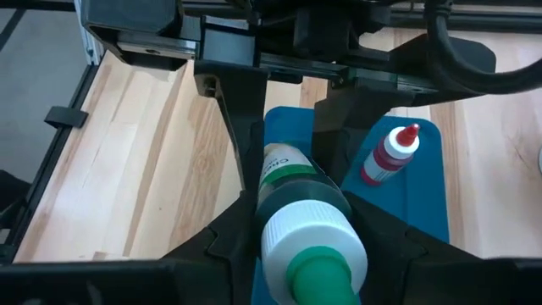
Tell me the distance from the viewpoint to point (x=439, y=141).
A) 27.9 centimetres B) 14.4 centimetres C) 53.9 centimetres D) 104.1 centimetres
A)
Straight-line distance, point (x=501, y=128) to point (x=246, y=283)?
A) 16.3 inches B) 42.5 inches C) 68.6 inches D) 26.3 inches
A)
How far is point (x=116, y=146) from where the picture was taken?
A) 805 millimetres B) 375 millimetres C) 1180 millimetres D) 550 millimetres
B)
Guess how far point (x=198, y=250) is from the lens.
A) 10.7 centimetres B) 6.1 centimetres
B)
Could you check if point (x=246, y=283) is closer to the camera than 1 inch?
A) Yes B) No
B)
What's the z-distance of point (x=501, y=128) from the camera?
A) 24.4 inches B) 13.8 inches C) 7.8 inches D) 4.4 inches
B)
